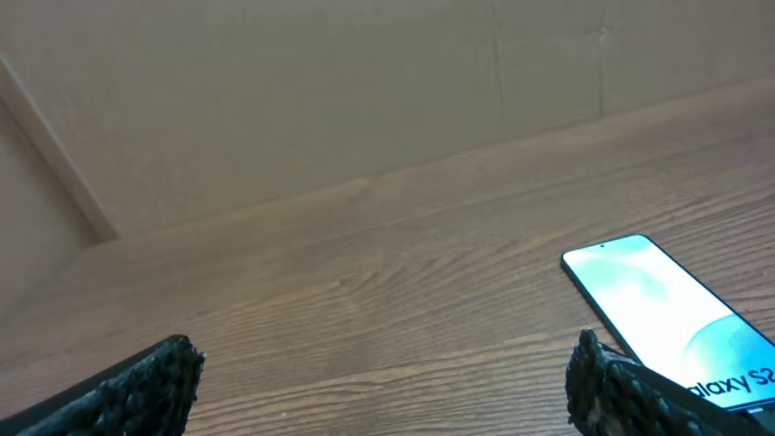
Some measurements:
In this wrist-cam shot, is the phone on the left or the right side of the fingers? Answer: right
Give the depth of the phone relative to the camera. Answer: 26.0 cm
